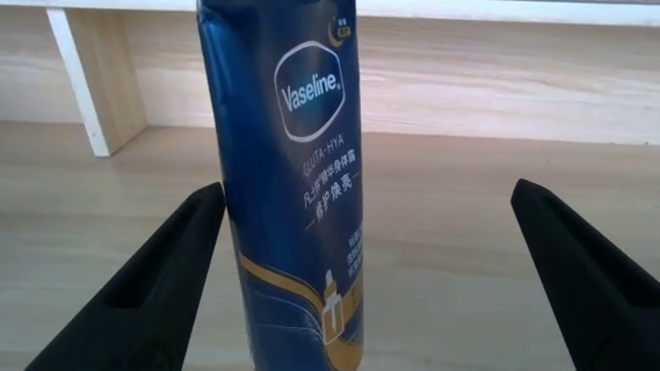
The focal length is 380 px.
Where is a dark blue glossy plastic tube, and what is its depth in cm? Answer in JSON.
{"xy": [280, 48], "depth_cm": 8.9}
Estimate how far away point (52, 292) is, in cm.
24.1
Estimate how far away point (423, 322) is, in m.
0.23
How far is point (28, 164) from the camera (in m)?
0.39
